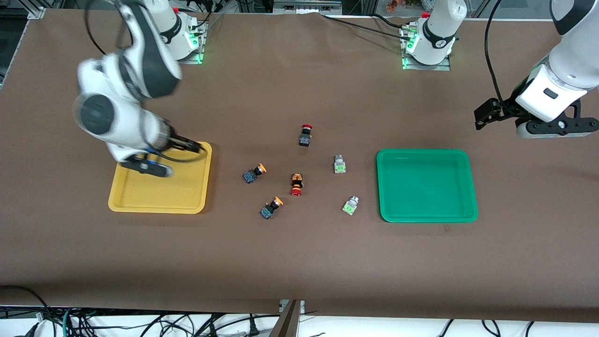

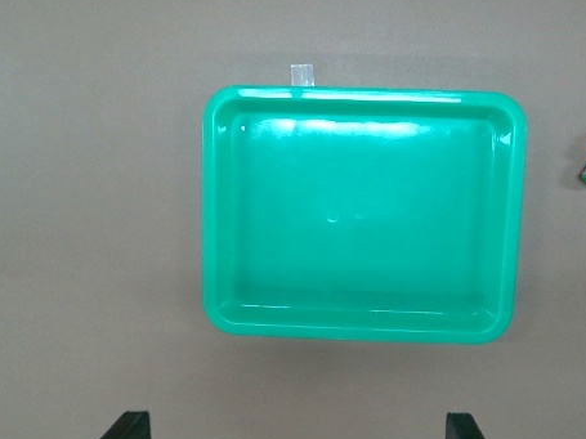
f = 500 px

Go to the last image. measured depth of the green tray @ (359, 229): 54.8 centimeters
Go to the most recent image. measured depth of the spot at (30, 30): 56.6 centimeters
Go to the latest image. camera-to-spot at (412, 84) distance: 52.8 centimeters
